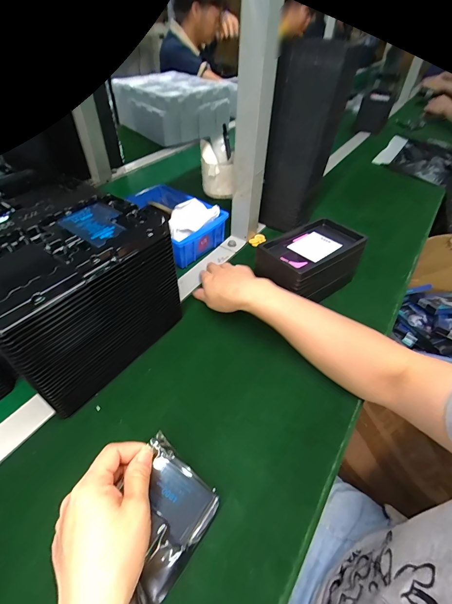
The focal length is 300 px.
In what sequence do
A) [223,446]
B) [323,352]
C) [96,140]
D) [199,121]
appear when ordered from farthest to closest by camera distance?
1. [199,121]
2. [96,140]
3. [323,352]
4. [223,446]

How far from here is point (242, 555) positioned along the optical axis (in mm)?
268

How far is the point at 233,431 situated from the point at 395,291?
0.382 m

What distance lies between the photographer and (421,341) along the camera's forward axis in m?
0.779

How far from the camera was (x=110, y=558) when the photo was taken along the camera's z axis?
20.2 centimetres

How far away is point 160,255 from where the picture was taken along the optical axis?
372 mm

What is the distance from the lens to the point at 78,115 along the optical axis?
0.697m

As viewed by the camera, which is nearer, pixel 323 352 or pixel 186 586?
pixel 186 586

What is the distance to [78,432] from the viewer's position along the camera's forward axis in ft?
1.121

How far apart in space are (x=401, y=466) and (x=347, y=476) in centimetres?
15.9

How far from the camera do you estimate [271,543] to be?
0.275m

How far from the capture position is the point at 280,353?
397 millimetres

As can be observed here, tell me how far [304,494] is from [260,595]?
0.291 feet

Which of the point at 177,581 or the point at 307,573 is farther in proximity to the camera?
the point at 307,573

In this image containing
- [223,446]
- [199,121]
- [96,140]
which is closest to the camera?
[223,446]

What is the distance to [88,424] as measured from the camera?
34.9 cm

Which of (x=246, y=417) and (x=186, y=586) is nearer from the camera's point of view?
(x=186, y=586)

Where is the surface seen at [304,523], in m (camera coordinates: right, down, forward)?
(0.076, 0.213, 0.284)

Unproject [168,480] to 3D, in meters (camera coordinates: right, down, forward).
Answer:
(-0.053, 0.165, 0.274)

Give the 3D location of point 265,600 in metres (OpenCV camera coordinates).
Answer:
(0.033, 0.250, 0.248)

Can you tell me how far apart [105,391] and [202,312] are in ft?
0.560

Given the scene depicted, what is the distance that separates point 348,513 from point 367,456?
0.410 feet

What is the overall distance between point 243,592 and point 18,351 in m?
0.288
